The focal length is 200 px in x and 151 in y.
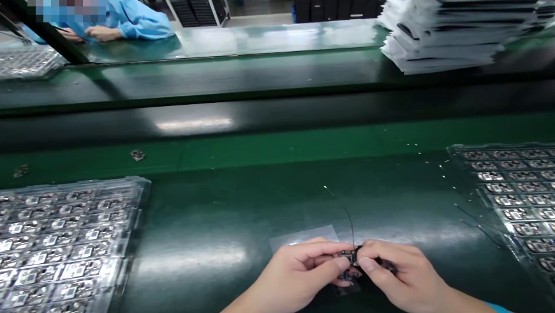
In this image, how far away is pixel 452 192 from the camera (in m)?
0.335

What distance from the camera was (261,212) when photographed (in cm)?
35.0

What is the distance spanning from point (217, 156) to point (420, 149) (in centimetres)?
44.3

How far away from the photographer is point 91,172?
458 mm

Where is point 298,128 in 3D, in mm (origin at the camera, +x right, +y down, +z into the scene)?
(54, -93, 523)

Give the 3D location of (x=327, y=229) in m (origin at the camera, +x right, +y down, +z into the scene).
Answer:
(0.083, 0.160, 0.317)

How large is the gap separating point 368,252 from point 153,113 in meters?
0.655

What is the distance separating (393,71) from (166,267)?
0.990 meters

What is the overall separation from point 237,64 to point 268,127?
0.442 metres

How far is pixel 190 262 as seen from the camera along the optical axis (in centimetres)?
30.5

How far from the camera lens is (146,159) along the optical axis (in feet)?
1.562

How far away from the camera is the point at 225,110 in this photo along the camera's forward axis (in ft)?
1.954

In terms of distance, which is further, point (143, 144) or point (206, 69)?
point (206, 69)

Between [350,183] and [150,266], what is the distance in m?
0.372

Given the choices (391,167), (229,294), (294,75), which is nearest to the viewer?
(229,294)

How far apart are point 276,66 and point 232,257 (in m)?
0.779

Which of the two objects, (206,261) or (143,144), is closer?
(206,261)

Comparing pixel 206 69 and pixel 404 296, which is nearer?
pixel 404 296

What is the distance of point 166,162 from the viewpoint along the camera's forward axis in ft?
1.527

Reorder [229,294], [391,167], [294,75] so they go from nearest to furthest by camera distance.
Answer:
[229,294] < [391,167] < [294,75]

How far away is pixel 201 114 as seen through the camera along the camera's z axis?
1.926 feet

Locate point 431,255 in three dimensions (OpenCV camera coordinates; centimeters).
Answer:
(23.3, 19.8, 26.8)

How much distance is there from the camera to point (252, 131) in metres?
0.524
